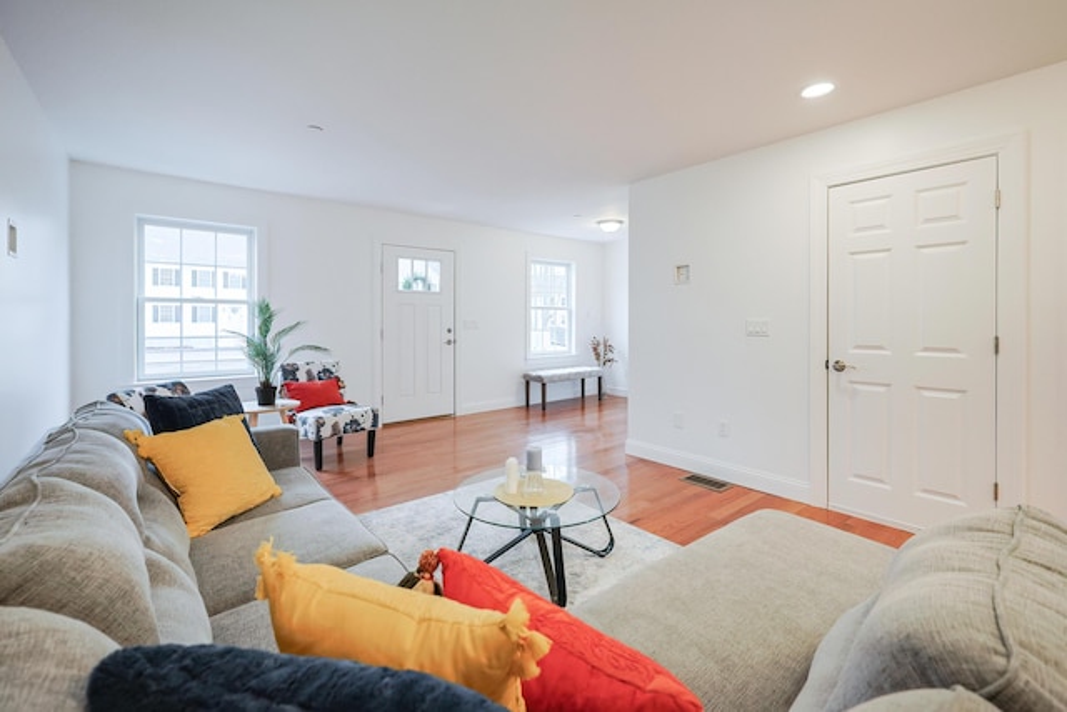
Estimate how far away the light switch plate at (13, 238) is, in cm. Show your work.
Edges: (12, 220), (12, 256)
True size ≈ 17.2 cm
Size in pixels = 256 - 220 = 36 px
Focal length ≈ 490 px
Distance = focal length * true size / size in pixels = 490 * 17.2 / 36 = 234.1 cm
